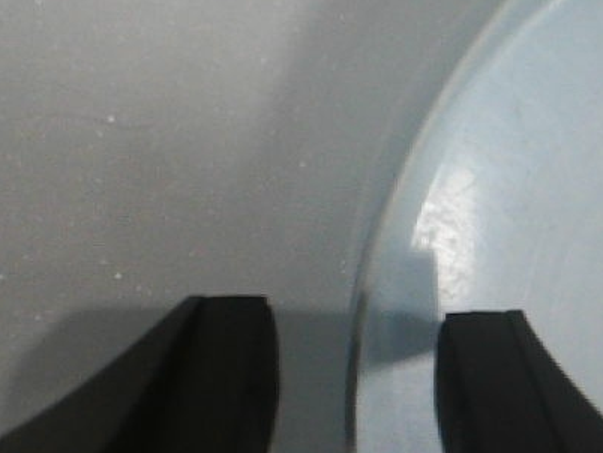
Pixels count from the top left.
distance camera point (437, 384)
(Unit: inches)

4 inches

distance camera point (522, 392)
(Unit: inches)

4 inches

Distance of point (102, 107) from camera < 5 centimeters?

nope

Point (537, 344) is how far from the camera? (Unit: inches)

4 inches

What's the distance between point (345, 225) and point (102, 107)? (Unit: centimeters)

4 centimeters

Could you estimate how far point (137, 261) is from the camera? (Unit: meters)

0.12 meters

